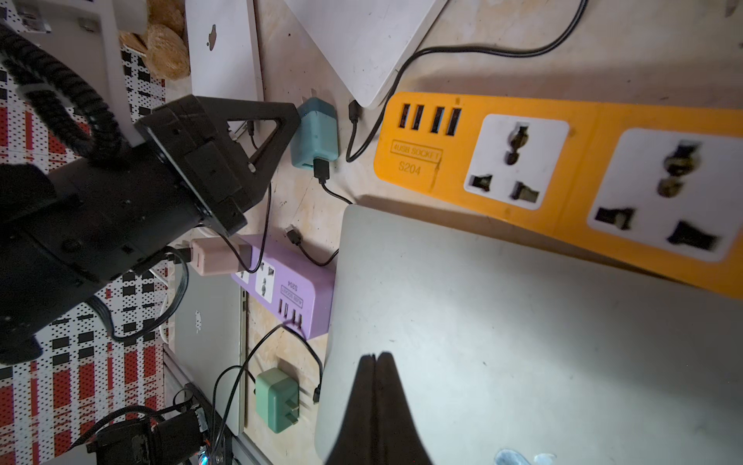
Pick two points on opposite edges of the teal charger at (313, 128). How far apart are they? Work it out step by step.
Physical size ≈ 4.8 cm
Endpoints: (312, 97), (314, 159)
Apparent size = √((314 − 312)² + (159 − 97)²) = 62 px
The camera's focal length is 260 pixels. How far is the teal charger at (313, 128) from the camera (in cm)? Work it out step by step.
Depth = focal length × physical size / apparent size = 260 × 4.8 / 62 = 20.1 cm
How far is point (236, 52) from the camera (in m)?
0.33
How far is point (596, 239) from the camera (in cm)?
9.8
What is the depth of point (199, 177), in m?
0.13
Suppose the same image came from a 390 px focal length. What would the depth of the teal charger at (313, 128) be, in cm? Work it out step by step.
Depth = focal length × physical size / apparent size = 390 × 4.8 / 62 = 30.2 cm
